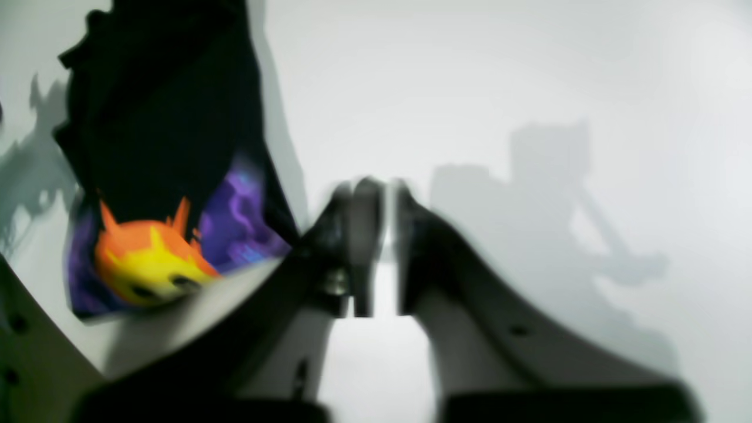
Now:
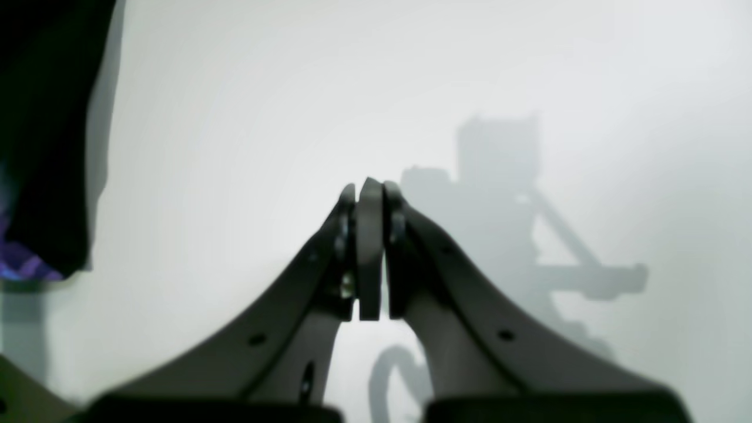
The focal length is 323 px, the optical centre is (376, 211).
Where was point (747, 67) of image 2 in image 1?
out of view
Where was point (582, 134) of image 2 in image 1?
[661, 358]
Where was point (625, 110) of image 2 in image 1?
[709, 350]
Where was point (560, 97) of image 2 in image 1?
[649, 318]
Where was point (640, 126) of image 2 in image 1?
[720, 369]
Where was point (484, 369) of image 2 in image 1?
on the gripper
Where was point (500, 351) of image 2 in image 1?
on the gripper
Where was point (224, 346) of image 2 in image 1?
on the gripper
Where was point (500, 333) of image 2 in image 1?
on the gripper
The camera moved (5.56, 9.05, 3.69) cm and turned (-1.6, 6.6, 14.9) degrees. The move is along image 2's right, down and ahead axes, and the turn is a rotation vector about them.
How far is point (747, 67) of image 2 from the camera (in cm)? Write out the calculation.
Match in image 1: out of view, so can't triangulate
Depth by eye ≈ 19.2 cm
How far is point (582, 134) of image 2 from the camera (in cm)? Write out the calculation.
Match in image 1: (661, 358)
Lens distortion: small
Corrected for the turn = (661, 358) rotated by (1.6, -6.6, -14.9) degrees = (622, 269)
Shift in y = 269 - 134 = 135 px
Pixels from centre = 269 - 211 = 58 px
Depth = (focal length · move down - pixels from centre · move ahead) / shift = (323 · 9.05 - 58 · 3.69) / 135 = (2923.15 - 214.02) / 135 = 2709.13 / 135 = 20.1 cm
